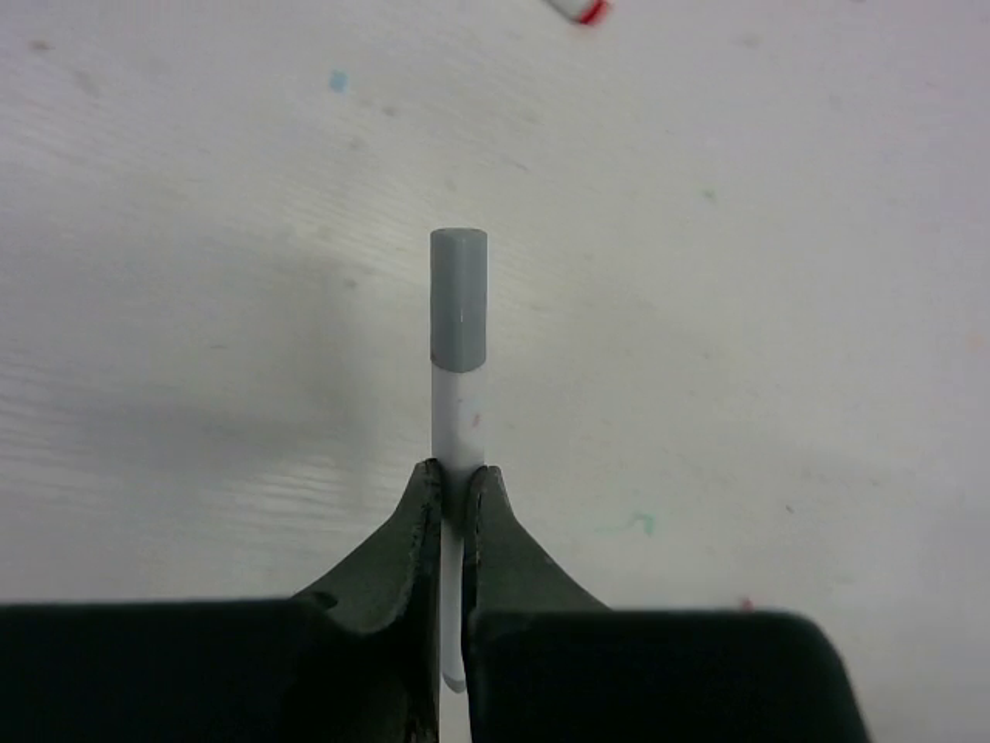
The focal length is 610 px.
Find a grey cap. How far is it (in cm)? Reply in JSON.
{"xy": [458, 248], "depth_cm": 12.5}
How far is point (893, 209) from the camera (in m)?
0.315
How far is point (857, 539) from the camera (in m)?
0.347
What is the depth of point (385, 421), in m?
0.215
